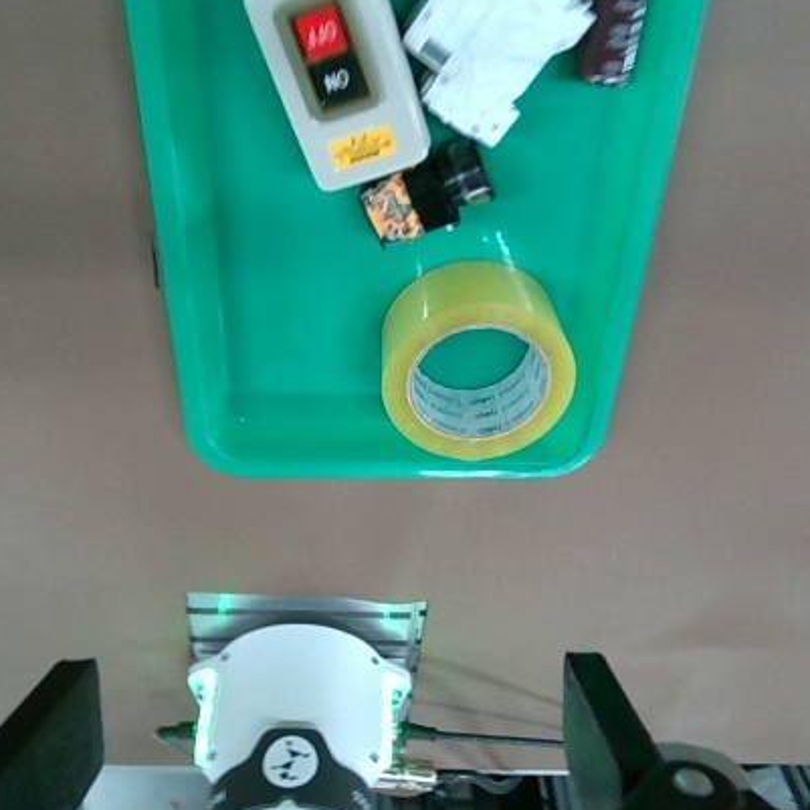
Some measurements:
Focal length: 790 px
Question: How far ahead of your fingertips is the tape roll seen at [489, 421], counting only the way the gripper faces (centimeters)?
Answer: 31.7

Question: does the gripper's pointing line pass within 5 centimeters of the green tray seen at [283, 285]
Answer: No

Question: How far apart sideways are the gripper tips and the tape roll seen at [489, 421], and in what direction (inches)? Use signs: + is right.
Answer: 2.9

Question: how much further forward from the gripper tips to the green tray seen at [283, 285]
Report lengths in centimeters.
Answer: 30.4

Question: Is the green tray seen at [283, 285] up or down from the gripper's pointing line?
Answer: up

